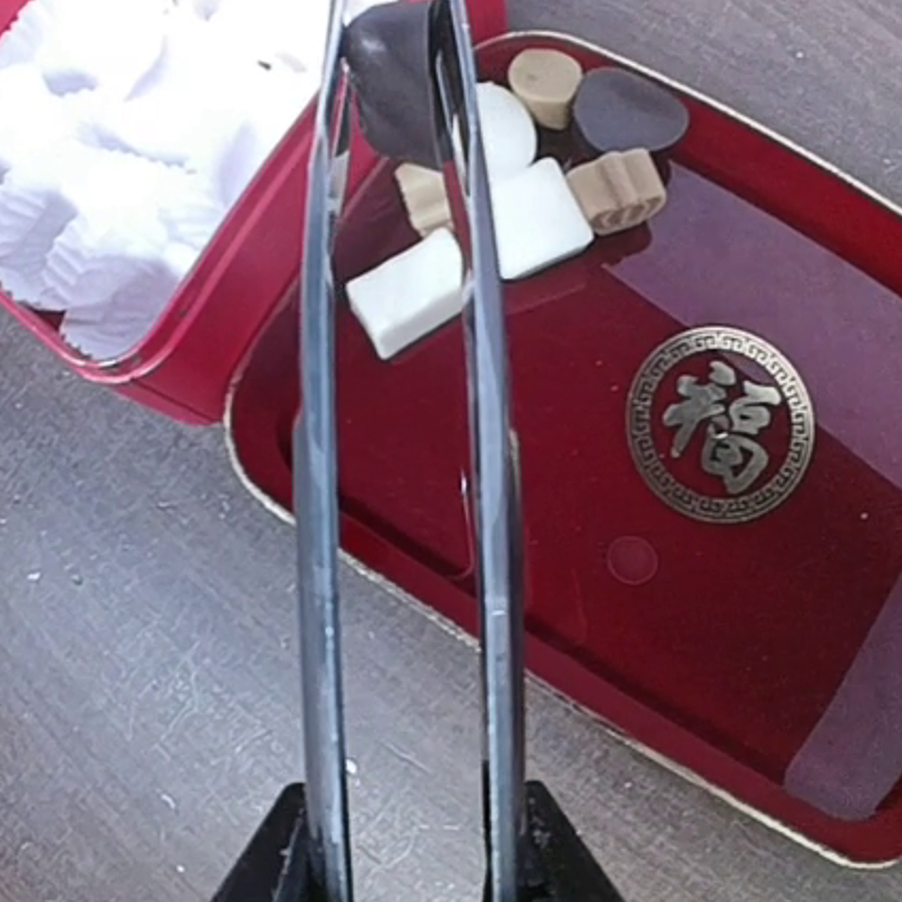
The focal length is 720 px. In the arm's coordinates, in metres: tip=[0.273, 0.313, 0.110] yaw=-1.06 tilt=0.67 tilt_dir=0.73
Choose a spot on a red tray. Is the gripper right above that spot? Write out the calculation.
Red tray: pixel (815, 632)
Going straight down, the gripper lands at: (478, 710)
Error right in the picture ≈ 0.096 m
Error up in the picture ≈ 0.015 m
Picture right, in the arm's axes = (cos(yaw), sin(yaw)) = (cos(-1.06), sin(-1.06)) = (0.489, -0.872)
Picture up, in the arm's axes = (-sin(yaw), cos(yaw)) = (0.872, 0.489)
Move = error right × picture right + error up × picture up = 0.096 × (0.489, -0.872) + 0.015 × (0.872, 0.489) = (0.060, -0.076) m
New position = tip + move = (0.273, 0.313) + (0.060, -0.076) = (0.333, 0.237) m
Distance to move = √(0.060² + (-0.076)²) = 0.097 m
Lined up (within 0.02 m)? 0.097 ≥ 0.02, so no
